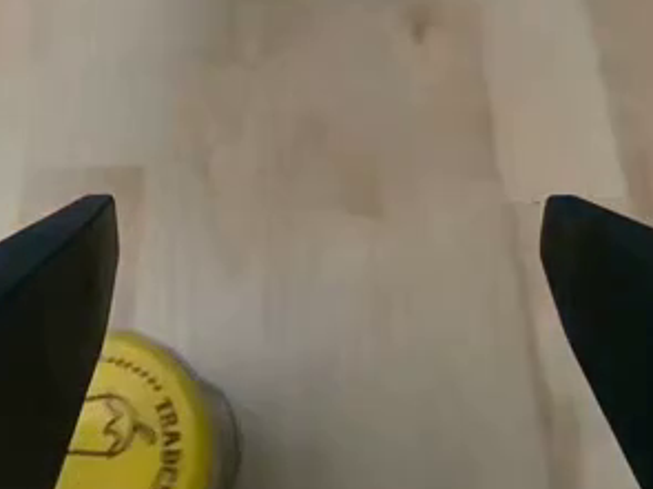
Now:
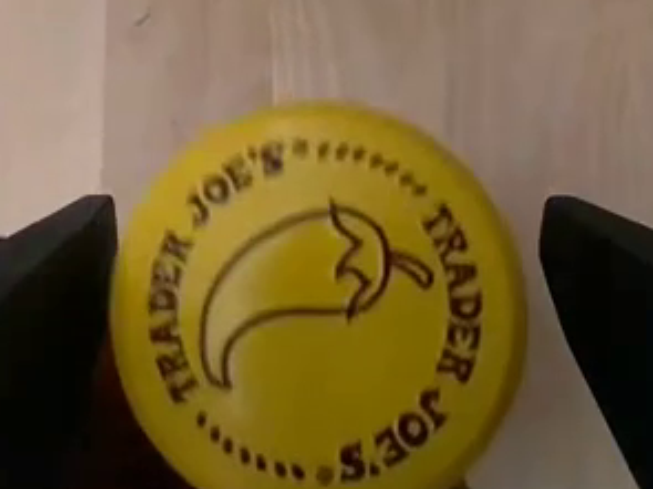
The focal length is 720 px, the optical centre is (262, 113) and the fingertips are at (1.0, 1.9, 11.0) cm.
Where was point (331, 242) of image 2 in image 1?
[103, 414]
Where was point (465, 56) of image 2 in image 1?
[276, 275]
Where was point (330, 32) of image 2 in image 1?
[184, 257]
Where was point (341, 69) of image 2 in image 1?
[188, 280]
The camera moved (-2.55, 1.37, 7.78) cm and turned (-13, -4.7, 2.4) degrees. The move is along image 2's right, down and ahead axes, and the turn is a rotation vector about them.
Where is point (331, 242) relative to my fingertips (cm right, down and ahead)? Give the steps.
Same point in image 1: (103, 414)
Lens distortion: small
Corrected for the turn = (103, 414) rotated by (13, 4.7, -2.4) degrees = (181, 238)
Disparity in x = 181 - 331 = -150 px
Pixels from centre = 181 - 262 = -81 px
Depth = (focal length * move right - pixels from centre * move ahead) / disparity = (720 * (-2.55) - (-81) * 7.78) / (-150) = (-1836 - (-630.18)) / (-150) = -1205.82 / (-150) = 8.0 cm
Right of the camera = (x - centre x) * depth / focal length = (331 - 262) * 8.0 / 720 = 0.8 cm
Down from the camera = (y - centre y) * depth / focal length = (242 - 113) * 8.0 / 720 = 1.4 cm
Offset = (right, down, depth) - fingertips = (0.8, 1.4, 8.0) - (1.0, 1.9, 11.0) = (-0.2, -0.5, -3.0) cm
Between the fingers? maybe
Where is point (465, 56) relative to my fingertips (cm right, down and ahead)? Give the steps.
Same point in image 1: (276, 275)
Lens distortion: small
Corrected for the turn = (276, 275) rotated by (13, 4.7, -2.4) degrees = (338, 107)
Disparity in x = 338 - 465 = -127 px
Pixels from centre = 338 - 262 = 76 px
Depth = (focal length * move right - pixels from centre * move ahead) / disparity = (720 * (-2.55) - 76 * 7.78) / (-127) = (-1836 - 591.28) / (-127) = -2427.28 / (-127) = 19.1 cm
Right of the camera = (x - centre x) * depth / focal length = (465 - 262) * 19.1 / 720 = 5.4 cm
Down from the camera = (y - centre y) * depth / focal length = (56 - 113) * 19.1 / 720 = -1.5 cm
Offset = (right, down, depth) - fingertips = (5.4, -1.5, 19.1) - (1.0, 1.9, 11.0) = (4.4, -3.4, 8.1) cm
Between the fingers? no
